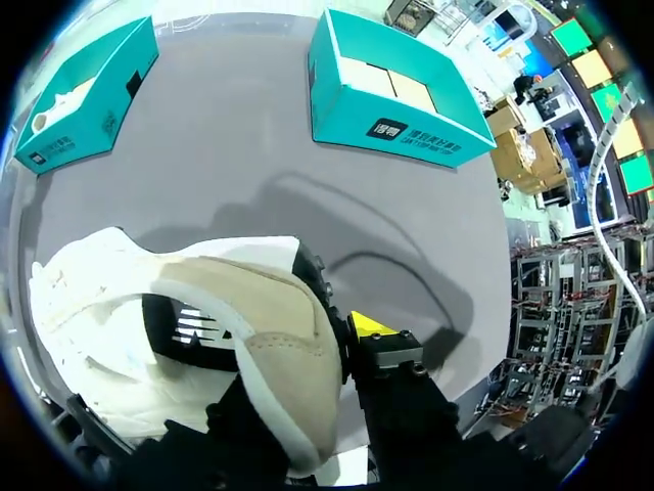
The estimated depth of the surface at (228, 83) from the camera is 31 cm.
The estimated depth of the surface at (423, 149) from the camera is 38 cm.
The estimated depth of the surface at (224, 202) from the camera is 29 cm.
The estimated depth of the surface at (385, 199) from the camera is 38 cm.
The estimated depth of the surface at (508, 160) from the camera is 177 cm.
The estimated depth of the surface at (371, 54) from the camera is 40 cm.
